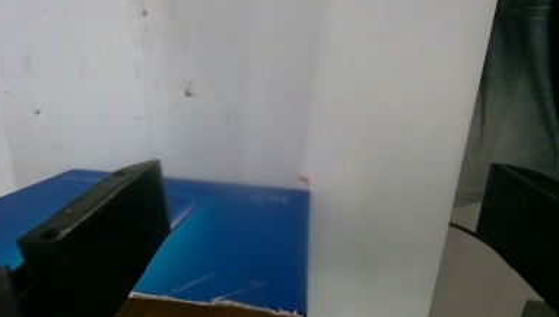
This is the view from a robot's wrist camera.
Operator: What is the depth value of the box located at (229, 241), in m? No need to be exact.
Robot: The depth is 0.22 m.
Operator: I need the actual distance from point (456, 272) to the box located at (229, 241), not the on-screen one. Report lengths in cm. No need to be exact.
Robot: It's about 103 cm.
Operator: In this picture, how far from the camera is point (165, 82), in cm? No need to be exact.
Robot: Maybe 30 cm.
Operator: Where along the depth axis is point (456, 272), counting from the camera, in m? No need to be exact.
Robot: Roughly 0.99 m from the viewpoint.
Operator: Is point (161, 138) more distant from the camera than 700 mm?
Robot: Nope.
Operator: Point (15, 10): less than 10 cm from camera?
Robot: Nope.
